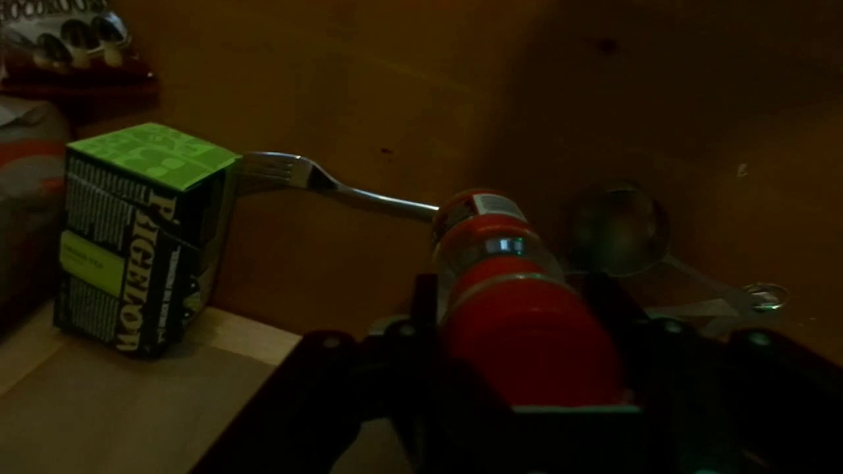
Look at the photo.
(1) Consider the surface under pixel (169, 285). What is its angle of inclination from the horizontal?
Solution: 13 degrees.
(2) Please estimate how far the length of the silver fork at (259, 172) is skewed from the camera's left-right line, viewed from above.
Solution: 6 degrees.
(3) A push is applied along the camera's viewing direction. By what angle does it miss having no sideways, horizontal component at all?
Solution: 22 degrees.
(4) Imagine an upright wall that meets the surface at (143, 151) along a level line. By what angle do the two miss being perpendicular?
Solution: 89 degrees.
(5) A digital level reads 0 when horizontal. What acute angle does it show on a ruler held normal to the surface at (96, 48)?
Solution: 58 degrees.
